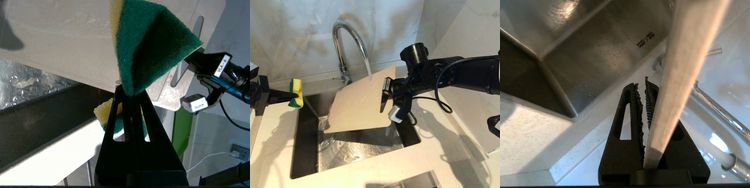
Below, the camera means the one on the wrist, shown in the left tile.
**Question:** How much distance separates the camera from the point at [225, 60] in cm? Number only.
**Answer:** 33.8

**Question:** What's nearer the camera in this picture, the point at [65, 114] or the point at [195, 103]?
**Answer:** point at [195, 103]

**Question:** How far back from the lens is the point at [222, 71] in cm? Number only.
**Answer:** 34.1

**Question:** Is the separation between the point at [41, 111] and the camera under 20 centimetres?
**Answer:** No

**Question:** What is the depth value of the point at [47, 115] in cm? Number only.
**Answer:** 42.6

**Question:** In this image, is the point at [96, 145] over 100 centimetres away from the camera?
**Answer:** No

